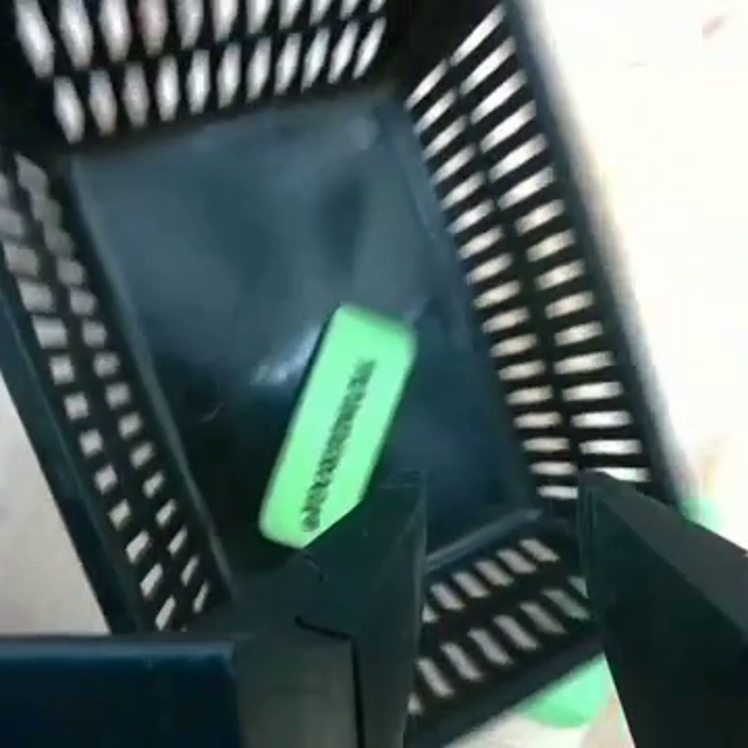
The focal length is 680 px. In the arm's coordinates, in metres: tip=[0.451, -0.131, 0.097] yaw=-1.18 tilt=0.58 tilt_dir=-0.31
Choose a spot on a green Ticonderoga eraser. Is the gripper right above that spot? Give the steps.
Green Ticonderoga eraser: pixel (333, 447)
Spot straight below the gripper: (371, 475)
Offset right in the image ≈ -0.013 m
Offset up in the image ≈ 0.008 m
Image right, in the arm's axes = (cos(yaw), sin(yaw)) = (cos(-1.18), sin(-1.18)) = (0.381, -0.925)
Image up, in the arm's axes = (-sin(yaw), cos(yaw)) = (0.925, 0.381)
Move = offset right · image right + offset up · image up = -0.013 · (0.381, -0.925) + 0.008 · (0.925, 0.381) = (0.002, 0.015) m
Goal = tip + move = (0.451, -0.131) + (0.002, 0.015) = (0.453, -0.116) m
Distance to move = √(0.002² + 0.015²) = 0.015 m
Lined up (within 0.02 m)? 0.015 < 0.02, so yes
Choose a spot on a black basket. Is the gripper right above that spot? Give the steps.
Black basket: pixel (217, 167)
Spot straight below the gripper: (371, 475)
Offset right in the image ≈ -0.041 m
Offset up in the image ≈ 0.075 m
Image right, in the arm's axes = (cos(yaw), sin(yaw)) = (cos(-1.18), sin(-1.18)) = (0.381, -0.925)
Image up, in the arm's axes = (-sin(yaw), cos(yaw)) = (0.925, 0.381)
Move = offset right · image right + offset up · image up = -0.041 · (0.381, -0.925) + 0.075 · (0.925, 0.381) = (0.054, 0.067) m
Goal = tip + move = (0.451, -0.131) + (0.054, 0.067) = (0.505, -0.064) m
Distance to move = √(0.054² + 0.067²) = 0.086 m
Lined up (within 0.02 m)? 0.086 ≥ 0.02, so no
